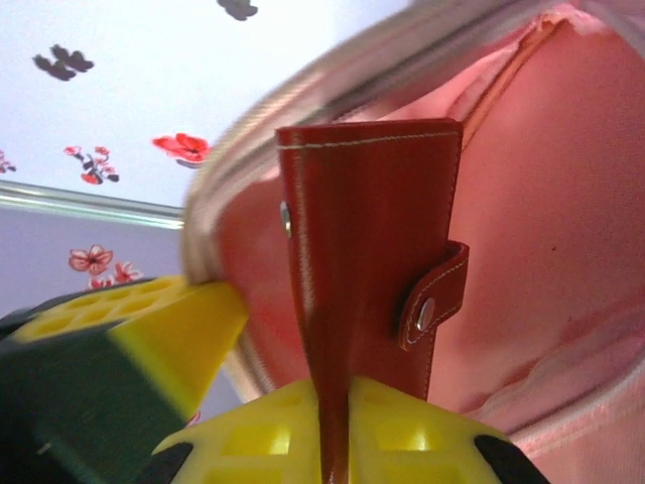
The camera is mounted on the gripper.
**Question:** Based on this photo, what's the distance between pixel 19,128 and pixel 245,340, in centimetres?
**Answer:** 62.7 cm

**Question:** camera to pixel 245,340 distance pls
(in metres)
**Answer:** 0.139 m

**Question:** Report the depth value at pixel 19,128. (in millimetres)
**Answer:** 563 mm

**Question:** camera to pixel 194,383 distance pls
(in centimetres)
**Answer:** 11.2 cm

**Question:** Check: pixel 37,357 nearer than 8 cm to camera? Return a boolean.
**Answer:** False

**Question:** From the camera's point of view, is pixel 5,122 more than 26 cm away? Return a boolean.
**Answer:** True

